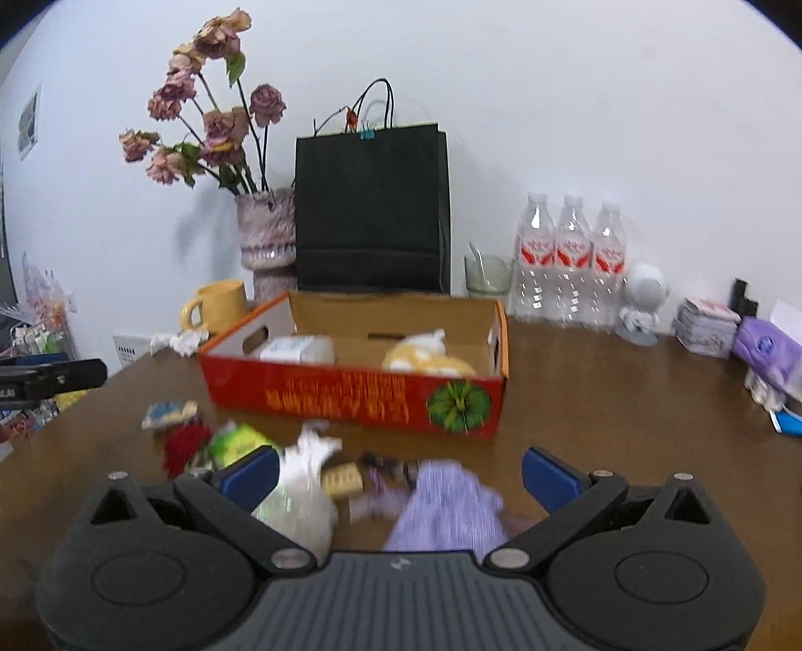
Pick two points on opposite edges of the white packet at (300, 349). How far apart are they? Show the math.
True size ≈ 9.5 cm
Edge pixels: (258, 349), (334, 349)
Size in the image = 334 − 258 = 76 px
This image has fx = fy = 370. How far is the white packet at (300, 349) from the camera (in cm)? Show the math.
Depth = focal length × true size ÷ size in the image = 370 × 9.5 ÷ 76 = 46.2 cm
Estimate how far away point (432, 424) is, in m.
0.348
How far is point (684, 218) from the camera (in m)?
0.486
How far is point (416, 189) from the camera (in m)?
0.512
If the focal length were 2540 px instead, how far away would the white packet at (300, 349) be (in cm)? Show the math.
Depth = focal length × true size ÷ size in the image = 2540 × 9.5 ÷ 76 = 317.5 cm
